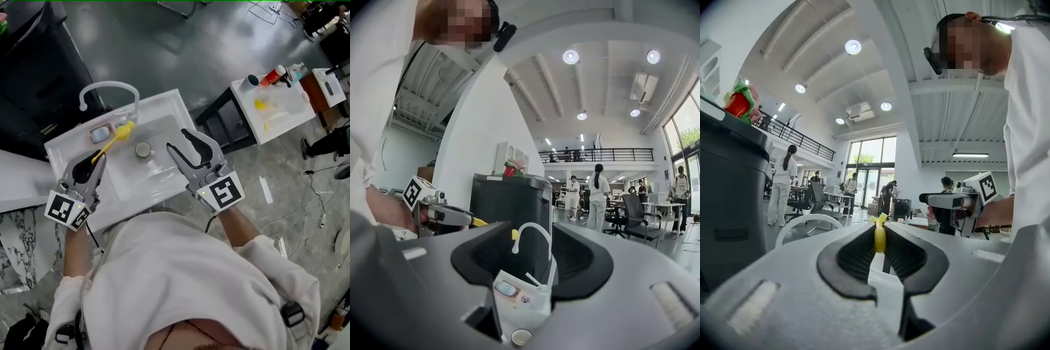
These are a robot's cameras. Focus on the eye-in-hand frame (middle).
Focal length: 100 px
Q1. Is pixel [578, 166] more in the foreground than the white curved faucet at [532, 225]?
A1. No

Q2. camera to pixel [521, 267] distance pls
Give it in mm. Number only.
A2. 521

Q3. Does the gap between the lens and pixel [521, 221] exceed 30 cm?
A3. Yes

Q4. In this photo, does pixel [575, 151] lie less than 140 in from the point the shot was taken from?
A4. No

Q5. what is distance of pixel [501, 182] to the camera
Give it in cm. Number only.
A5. 62.9

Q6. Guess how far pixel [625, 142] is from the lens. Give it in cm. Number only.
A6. 390.3

